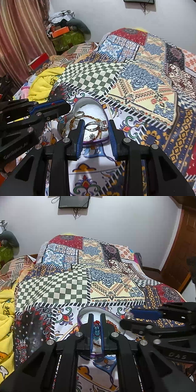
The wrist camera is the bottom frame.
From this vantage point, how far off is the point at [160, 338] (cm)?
about 7.5 centimetres
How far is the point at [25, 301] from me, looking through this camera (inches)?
about 8.5 inches
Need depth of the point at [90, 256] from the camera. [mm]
about 544 millimetres
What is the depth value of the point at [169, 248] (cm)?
about 142.5 centimetres
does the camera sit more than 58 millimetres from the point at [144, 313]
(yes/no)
yes
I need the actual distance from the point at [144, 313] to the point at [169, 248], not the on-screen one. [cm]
about 225.4 centimetres
